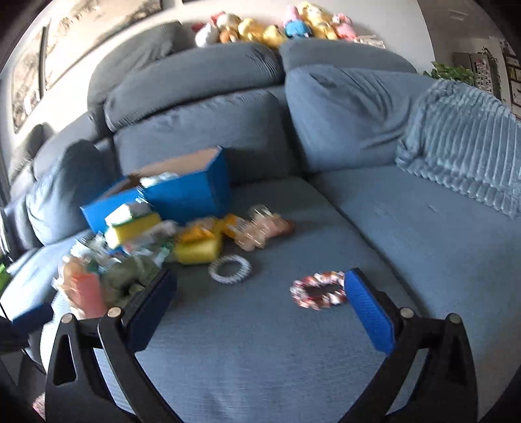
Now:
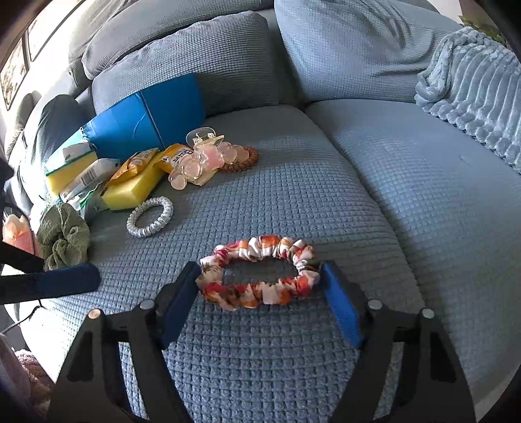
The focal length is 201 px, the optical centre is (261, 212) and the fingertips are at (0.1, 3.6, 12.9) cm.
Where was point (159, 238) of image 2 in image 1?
[247, 283]
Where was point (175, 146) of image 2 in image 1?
[230, 216]
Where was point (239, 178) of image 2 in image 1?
[288, 242]
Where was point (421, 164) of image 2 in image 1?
[402, 219]
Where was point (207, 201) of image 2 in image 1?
[273, 258]
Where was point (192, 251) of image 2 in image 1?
[279, 288]
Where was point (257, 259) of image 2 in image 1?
[322, 285]
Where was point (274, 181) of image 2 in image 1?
[311, 242]
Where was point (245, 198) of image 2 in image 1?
[297, 255]
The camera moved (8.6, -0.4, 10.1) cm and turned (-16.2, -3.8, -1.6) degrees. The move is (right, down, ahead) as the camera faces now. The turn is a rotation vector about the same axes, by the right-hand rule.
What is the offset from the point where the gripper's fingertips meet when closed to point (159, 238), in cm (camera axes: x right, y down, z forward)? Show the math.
Match in image 1: (247, 283)
Lens distortion: too large to triangulate
Depth by eye ≈ 15.6 cm
Right of the camera ≈ -8.8 cm
Down from the camera ≈ 2.3 cm
From the fingertips = (right, down, depth) - fingertips = (-8.8, 2.3, 15.6) - (0.1, 3.6, 12.9) = (-8.9, -1.3, 2.7) cm
Would the fingertips close on that exact spot? no
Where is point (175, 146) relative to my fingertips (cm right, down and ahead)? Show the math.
Match in image 1: (230, 216)
Lens distortion: too large to triangulate
Depth by eye ≈ 23.7 cm
Right of the camera ≈ -11.3 cm
Down from the camera ≈ -8.7 cm
From the fingertips = (right, down, depth) - fingertips = (-11.3, -8.7, 23.7) - (0.1, 3.6, 12.9) = (-11.4, -12.3, 10.8) cm
Would the fingertips close on that exact spot? no
